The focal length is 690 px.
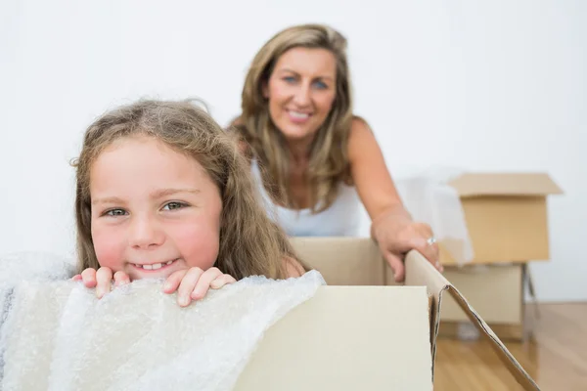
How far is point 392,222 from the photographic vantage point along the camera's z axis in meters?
1.25

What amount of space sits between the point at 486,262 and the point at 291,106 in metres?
0.76

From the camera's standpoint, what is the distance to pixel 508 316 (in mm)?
1919

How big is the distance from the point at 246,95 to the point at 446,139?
3.89ft

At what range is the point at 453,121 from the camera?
101 inches

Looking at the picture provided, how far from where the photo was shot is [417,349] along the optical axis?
2.09ft

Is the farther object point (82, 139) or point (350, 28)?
point (350, 28)

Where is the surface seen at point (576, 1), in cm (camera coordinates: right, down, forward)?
(105, -72, 255)

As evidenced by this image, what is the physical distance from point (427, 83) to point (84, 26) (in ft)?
4.30

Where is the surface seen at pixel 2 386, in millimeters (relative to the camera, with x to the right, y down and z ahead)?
(-272, 179, 643)

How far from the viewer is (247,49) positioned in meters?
2.59

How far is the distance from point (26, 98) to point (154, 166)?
2.02 metres

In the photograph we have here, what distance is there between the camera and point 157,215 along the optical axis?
82 centimetres

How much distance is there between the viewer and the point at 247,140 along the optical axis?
5.19 ft

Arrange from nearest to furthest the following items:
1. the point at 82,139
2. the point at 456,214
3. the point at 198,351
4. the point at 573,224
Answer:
the point at 198,351 < the point at 82,139 < the point at 456,214 < the point at 573,224

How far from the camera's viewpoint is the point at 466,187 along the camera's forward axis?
1.93 m

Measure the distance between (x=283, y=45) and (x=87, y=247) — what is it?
77 centimetres

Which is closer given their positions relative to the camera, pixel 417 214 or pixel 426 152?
pixel 417 214

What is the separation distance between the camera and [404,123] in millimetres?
2594

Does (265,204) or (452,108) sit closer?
(265,204)

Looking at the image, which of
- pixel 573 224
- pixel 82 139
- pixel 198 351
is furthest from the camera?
pixel 573 224

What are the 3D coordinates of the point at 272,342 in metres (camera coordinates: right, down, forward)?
(-0.02, 0.14, 0.64)

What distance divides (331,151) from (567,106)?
1377mm
